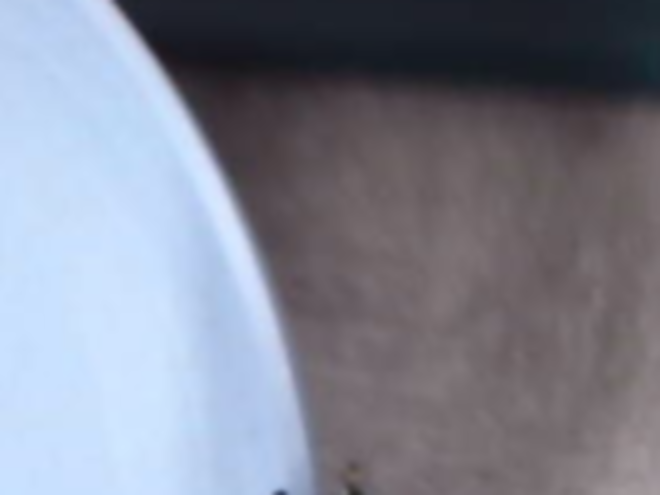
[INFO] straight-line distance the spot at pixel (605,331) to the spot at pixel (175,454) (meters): 0.092
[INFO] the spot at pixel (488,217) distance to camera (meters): 0.211
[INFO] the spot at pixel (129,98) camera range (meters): 0.138
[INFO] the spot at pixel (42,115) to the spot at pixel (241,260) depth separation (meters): 0.027
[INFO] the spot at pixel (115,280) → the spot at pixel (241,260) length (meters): 0.035
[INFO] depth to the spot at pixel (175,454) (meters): 0.148
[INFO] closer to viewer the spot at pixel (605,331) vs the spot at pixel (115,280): spot at pixel (115,280)
